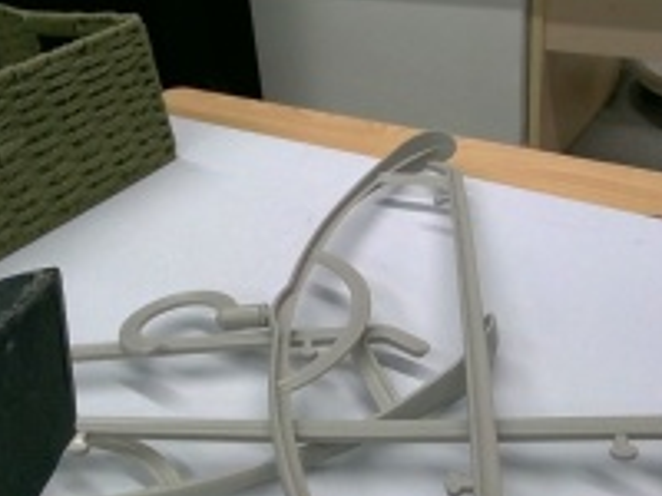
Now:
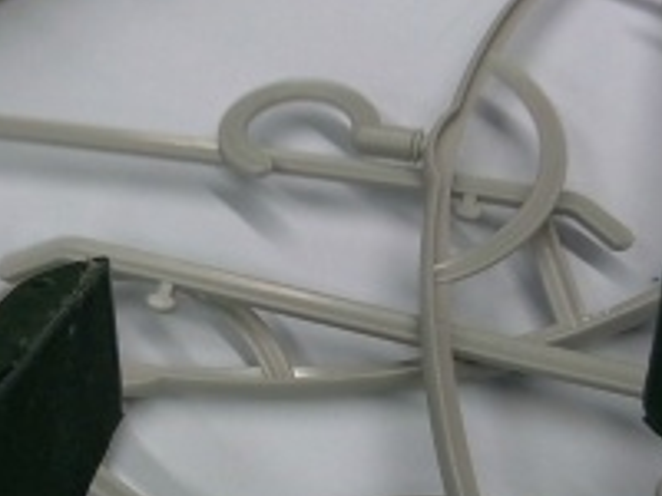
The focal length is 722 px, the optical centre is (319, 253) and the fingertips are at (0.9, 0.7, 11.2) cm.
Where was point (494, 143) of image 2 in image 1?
[328, 311]
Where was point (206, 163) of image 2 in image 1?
[111, 358]
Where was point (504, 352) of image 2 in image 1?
[337, 429]
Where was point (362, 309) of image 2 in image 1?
[229, 424]
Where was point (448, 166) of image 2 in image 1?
[287, 322]
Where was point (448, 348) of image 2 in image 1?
[294, 435]
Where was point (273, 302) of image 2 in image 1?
[161, 430]
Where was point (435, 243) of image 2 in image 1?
[277, 367]
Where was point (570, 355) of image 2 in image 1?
[384, 421]
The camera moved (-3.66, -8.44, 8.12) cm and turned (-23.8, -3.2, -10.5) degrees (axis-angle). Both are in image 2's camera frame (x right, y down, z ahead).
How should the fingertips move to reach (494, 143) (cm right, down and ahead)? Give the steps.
Same point in image 1: (328, 311)
Lens distortion: small
Without the rotation = (328, 311) rotated by (23.8, 3.2, 10.5) degrees = (388, 8)
Disparity in y = 8 − 143 = -135 px
Pixels from centre = 8 − 253 = -245 px
Depth = (focal length × move down − pixels from centre × move ahead) ÷ disparity = (722 × (-8.44) − (-245) × 8.12) ÷ (-135) = (-6093.68 − (-1989.4)) ÷ (-135) = -4104.28 ÷ (-135) = 30.4 cm
Right of the camera = (x − centre x) × depth ÷ focal length = (494 − 319) × 30.4 ÷ 722 = 7.4 cm
Down from the camera = (y − centre y) × depth ÷ focal length = (143 − 253) × 30.4 ÷ 722 = -4.6 cm
From the fingertips = (right, down, depth) − fingertips = (7.4, -4.6, 30.4) − (0.9, 0.7, 11.2) = (6.5, -5.3, 19.2) cm
Would the fingertips close on that exact spot? no
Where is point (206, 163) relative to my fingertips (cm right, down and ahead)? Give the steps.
Same point in image 1: (111, 358)
Lens distortion: small
Without the rotation = (111, 358) rotated by (23.8, 3.2, 10.5) degrees = (160, 17)
Disparity in y = 17 − 163 = -146 px
Pixels from centre = 17 − 253 = -236 px
Depth = (focal length × move down − pixels from centre × move ahead) ÷ disparity = (722 × (-8.44) − (-236) × 8.12) ÷ (-146) = (-6093.68 − (-1916.32)) ÷ (-146) = -4177.36 ÷ (-146) = 28.6 cm
Right of the camera = (x − centre x) × depth ÷ focal length = (206 − 319) × 28.6 ÷ 722 = -4.5 cm
Down from the camera = (y − centre y) × depth ÷ focal length = (163 − 253) × 28.6 ÷ 722 = -3.6 cm
From the fingertips = (right, down, depth) − fingertips = (-4.5, -3.6, 28.6) − (0.9, 0.7, 11.2) = (-5.4, -4.3, 17.4) cm
Would the fingertips close on that exact spot? no
